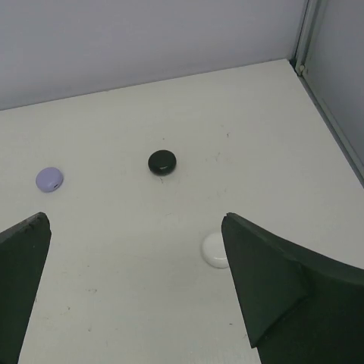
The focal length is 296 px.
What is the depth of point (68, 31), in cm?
60.3
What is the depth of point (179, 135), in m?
0.557
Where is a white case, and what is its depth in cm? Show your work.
Position in the image: (214, 251)
Opposite edges: (210, 234), (216, 268)
Apparent size = sqrt((216 - 210)**2 + (268 - 234)**2) = 35 px
Actual size ~ 4.6 cm
Distance = focal length * actual size / apparent size = 296 * 4.6 / 35 = 38.9 cm
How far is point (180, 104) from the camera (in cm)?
60.8
